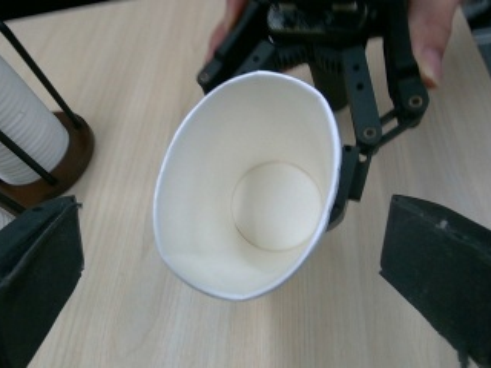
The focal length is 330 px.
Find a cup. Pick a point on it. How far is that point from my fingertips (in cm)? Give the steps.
Where the fingertips would meet: at (235, 203), depth: about 11.2 cm
Cup: at (247, 184), depth: about 16.0 cm
Forward = object depth - fingertip depth = 16.0 - 11.2 = 4.8 cm
Right of the fingertips: about 1.0 cm
Down from the fingertips: about -0.6 cm
Total distance = sqrt(forward^2 + right^2 + down^2) = sqrt(4.8^2 + 1.0^2 + (-0.6)^2) = 4.9 cm
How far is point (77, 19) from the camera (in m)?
0.453
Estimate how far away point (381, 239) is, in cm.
21.9
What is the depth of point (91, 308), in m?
0.238
